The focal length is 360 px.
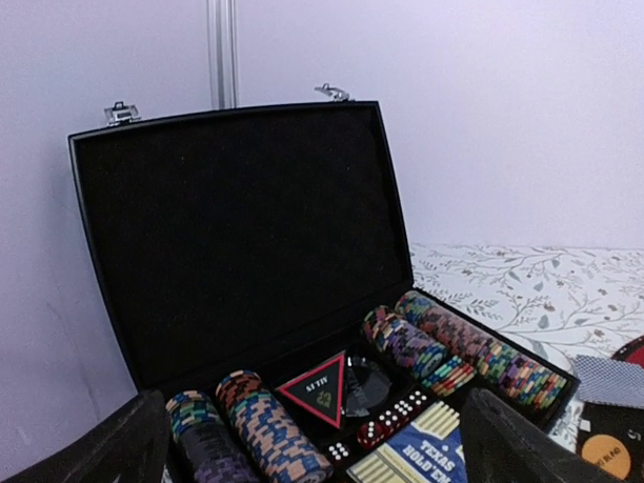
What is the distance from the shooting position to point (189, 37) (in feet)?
1.219

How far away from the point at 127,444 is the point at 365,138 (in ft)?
1.090

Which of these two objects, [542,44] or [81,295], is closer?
[81,295]

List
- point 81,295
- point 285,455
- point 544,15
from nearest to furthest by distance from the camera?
point 285,455, point 81,295, point 544,15

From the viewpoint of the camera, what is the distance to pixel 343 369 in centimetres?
27.3

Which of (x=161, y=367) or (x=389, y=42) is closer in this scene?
(x=161, y=367)

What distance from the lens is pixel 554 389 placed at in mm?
223

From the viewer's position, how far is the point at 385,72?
17.86 inches

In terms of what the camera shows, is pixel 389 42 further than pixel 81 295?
Yes

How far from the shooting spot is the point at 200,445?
0.647 ft

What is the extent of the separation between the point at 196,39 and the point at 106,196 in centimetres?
28.1

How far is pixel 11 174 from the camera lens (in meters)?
0.160

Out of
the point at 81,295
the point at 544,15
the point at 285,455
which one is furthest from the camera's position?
the point at 544,15

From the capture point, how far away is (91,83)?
0.732 ft

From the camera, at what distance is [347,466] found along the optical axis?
205 mm

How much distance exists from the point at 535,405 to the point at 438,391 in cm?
8.1

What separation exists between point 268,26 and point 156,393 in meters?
0.493

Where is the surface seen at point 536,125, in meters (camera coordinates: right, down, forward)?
(0.323, -0.171, 0.454)

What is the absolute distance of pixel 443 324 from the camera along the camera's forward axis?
308 millimetres

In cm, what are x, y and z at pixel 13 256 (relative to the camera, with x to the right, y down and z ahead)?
(-19.2, 1.1, 16.6)

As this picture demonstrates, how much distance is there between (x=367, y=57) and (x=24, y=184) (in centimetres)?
43.3

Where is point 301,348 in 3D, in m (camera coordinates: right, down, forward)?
(-0.017, 0.091, 0.294)

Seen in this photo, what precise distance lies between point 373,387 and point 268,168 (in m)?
0.202
